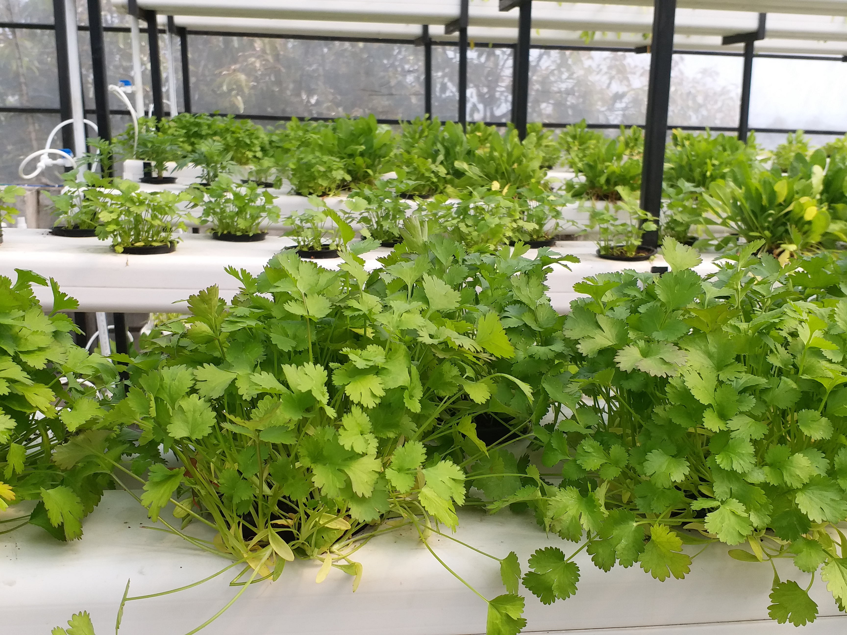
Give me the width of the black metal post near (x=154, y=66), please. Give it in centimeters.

Around 4.5 centimeters

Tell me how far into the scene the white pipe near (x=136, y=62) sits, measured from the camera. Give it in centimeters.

Around 388.1 centimeters

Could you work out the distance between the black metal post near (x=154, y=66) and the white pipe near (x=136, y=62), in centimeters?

Around 34.6 centimeters

